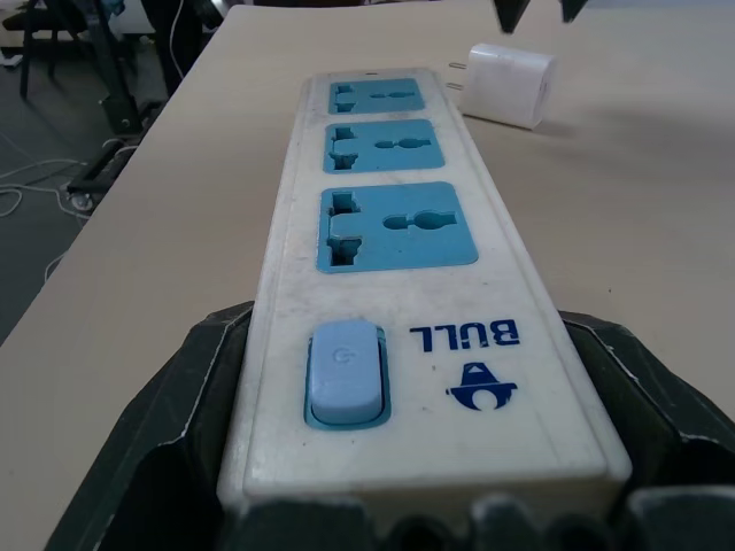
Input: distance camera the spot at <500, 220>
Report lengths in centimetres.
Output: About 9.9 cm.
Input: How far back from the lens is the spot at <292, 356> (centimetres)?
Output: About 7.2 cm.
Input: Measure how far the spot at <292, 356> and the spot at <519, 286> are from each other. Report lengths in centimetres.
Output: About 4.2 cm.
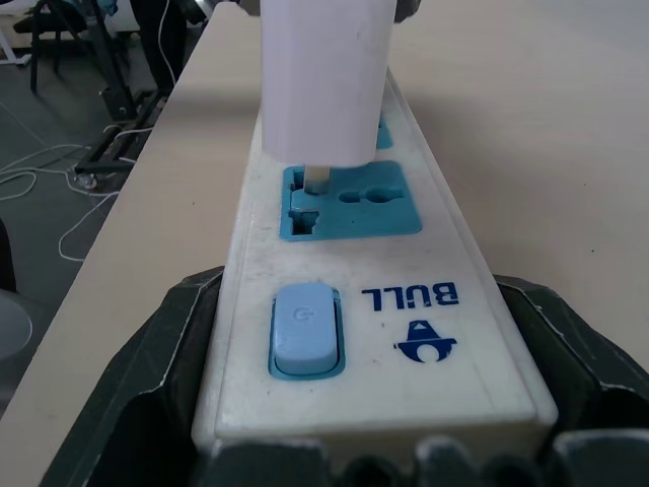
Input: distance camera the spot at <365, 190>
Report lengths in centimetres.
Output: About 9.9 cm.
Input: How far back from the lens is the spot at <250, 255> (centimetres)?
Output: About 8.5 cm.
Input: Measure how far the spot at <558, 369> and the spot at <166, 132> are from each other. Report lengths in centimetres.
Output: About 26.4 cm.
